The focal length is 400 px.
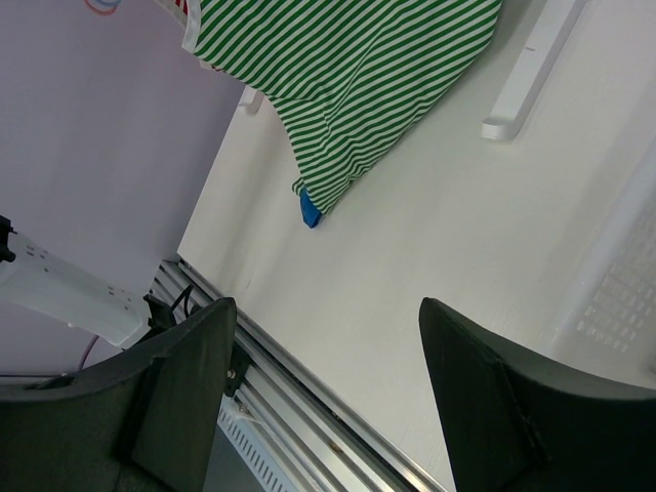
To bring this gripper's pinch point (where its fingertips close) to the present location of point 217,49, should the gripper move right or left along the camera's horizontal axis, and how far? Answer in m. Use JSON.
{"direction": "left", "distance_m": 0.125}

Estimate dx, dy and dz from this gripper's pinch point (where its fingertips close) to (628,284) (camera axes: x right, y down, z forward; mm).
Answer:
(193, 3, 107)

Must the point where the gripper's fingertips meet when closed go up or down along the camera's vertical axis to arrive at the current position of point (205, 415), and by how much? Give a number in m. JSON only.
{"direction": "down", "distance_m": 0.027}

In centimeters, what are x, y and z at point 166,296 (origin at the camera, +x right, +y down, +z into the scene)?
(-34.5, 9.6, 83.4)

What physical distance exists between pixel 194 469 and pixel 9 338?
2.834ft

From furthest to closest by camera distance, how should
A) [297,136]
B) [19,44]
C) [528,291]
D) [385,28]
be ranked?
[19,44] > [297,136] > [385,28] > [528,291]

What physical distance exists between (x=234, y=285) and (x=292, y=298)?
0.15 m

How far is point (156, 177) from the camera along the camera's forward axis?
2.688 feet

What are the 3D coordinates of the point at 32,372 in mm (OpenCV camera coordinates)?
(-596, 242, 788)

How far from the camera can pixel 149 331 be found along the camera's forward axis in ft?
1.82

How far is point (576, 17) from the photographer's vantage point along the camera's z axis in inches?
15.34

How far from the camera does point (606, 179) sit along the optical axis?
13.44 inches

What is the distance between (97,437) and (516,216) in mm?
394

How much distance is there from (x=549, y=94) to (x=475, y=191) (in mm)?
116

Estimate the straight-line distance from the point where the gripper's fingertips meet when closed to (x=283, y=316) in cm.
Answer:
43.9

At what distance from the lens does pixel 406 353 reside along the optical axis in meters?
0.43

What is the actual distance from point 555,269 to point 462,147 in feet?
0.55

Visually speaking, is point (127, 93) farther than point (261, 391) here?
Yes

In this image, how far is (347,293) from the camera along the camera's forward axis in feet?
1.66

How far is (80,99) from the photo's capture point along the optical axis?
2.267 ft

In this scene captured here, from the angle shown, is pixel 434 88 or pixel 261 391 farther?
pixel 261 391

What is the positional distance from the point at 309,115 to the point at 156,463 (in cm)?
47.0

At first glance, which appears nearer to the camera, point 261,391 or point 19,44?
point 261,391

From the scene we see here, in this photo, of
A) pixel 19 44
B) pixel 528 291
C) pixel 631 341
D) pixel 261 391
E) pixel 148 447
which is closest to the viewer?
pixel 148 447

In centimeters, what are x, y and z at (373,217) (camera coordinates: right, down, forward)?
(5.2, -4.1, 50.8)

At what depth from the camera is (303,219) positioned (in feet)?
1.88

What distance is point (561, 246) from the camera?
353mm
